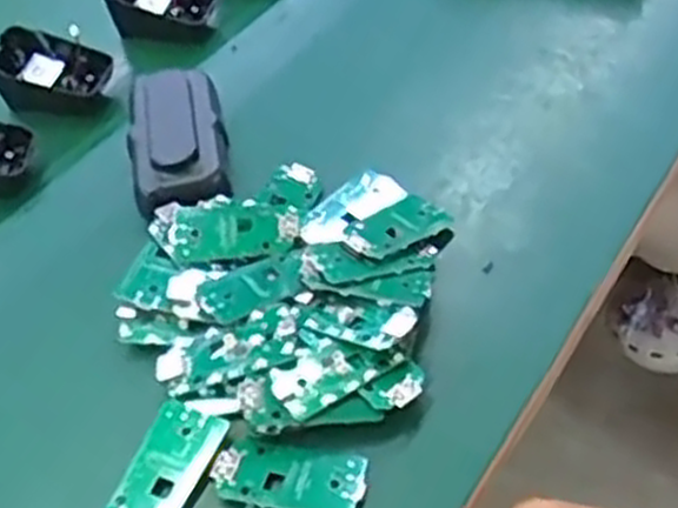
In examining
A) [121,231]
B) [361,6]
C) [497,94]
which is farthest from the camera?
[361,6]

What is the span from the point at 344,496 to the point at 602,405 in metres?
0.920

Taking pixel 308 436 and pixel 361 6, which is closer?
pixel 308 436

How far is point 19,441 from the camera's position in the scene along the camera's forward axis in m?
0.438

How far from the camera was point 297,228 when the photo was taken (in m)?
0.492

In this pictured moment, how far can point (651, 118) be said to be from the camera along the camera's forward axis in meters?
0.552

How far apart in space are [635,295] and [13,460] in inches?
33.61

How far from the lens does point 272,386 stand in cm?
42.6

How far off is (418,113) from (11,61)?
252 millimetres

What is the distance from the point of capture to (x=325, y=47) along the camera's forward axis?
1.935 ft

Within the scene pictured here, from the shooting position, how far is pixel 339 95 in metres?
0.557

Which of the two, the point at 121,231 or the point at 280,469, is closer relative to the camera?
the point at 280,469

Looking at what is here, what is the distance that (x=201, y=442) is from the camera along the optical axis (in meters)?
0.425

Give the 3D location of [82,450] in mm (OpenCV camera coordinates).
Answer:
(-110, 85, 431)

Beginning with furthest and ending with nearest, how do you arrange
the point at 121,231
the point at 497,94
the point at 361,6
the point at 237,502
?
the point at 361,6 → the point at 497,94 → the point at 121,231 → the point at 237,502

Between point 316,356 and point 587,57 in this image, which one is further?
point 587,57

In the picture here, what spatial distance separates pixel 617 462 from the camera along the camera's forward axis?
46.22 inches

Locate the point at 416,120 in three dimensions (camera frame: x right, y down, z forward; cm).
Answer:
(4.6, -8.0, 54.9)

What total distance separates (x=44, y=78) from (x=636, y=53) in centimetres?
38.0

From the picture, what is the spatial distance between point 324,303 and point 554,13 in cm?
30.1

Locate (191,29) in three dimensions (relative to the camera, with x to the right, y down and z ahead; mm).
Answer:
(-100, -154, 639)

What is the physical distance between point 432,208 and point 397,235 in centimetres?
3.3

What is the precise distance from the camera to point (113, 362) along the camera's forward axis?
17.86 inches
